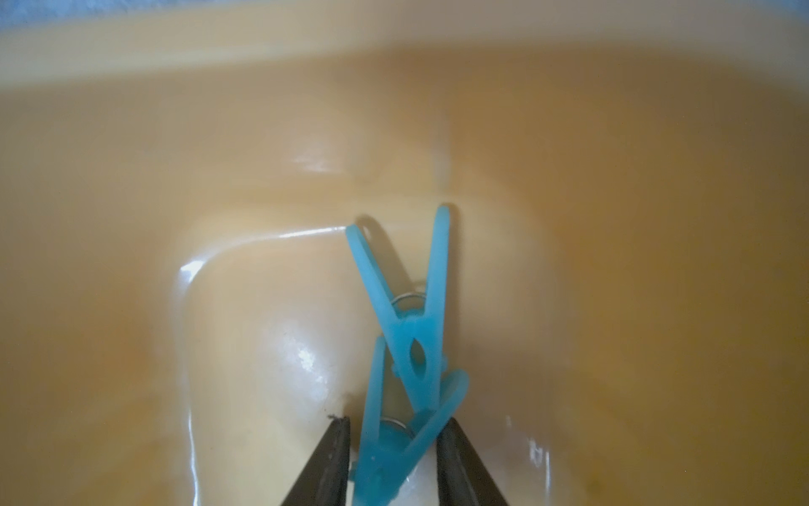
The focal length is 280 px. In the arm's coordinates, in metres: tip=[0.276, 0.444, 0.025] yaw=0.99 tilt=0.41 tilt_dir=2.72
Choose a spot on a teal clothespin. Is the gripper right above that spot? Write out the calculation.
Teal clothespin: at (384, 455)
Where the gripper would land: (393, 430)
Gap right in the image ≈ -0.002 m
Gap up in the image ≈ 0.000 m
Image right, in the arm's axes = (cos(yaw), sin(yaw)) = (cos(0.99), sin(0.99)) = (0.549, 0.836)
Image up, in the arm's axes = (-sin(yaw), cos(yaw)) = (-0.836, 0.549)
Move = gap right * image right + gap up * image up = -0.002 * (0.549, 0.836) + 0.000 * (-0.836, 0.549) = (-0.001, -0.002) m
Target = tip + move = (0.276, 0.444) + (-0.001, -0.002) = (0.275, 0.442) m
Length of the move = sqrt((-0.001)^2 + (-0.002)^2) = 0.002 m
Lined up (within 0.02 m)? 0.002 < 0.02, so yes
